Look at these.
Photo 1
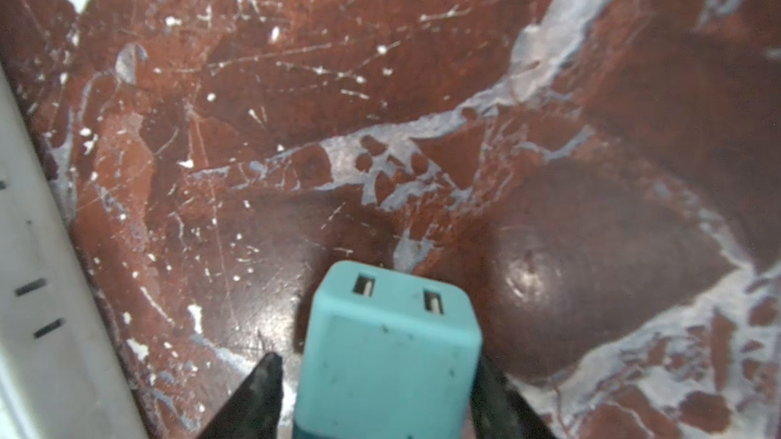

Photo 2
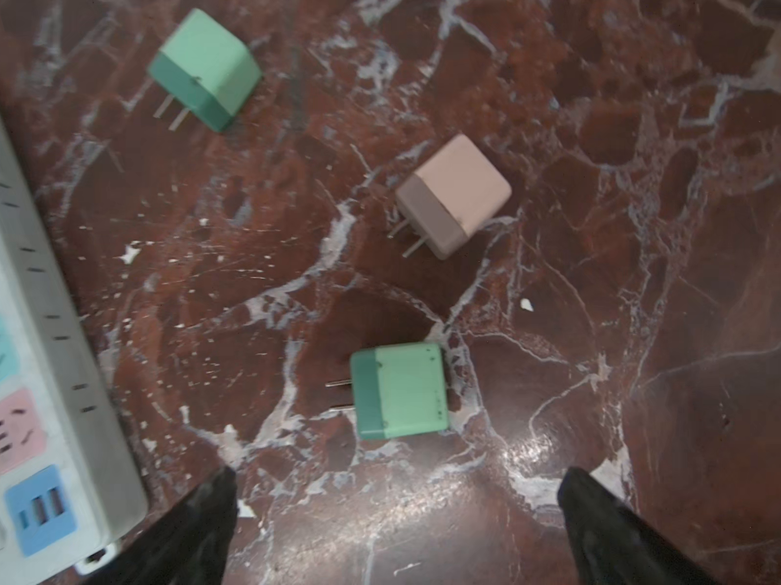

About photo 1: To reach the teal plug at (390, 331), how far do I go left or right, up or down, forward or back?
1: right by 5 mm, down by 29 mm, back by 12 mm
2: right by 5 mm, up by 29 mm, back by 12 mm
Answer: 2
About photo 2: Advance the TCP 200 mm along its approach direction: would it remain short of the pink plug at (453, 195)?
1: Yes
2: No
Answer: 2
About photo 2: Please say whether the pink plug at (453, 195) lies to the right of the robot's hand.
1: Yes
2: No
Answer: 1
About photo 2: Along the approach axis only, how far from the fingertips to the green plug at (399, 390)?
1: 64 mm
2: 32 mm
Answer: 1
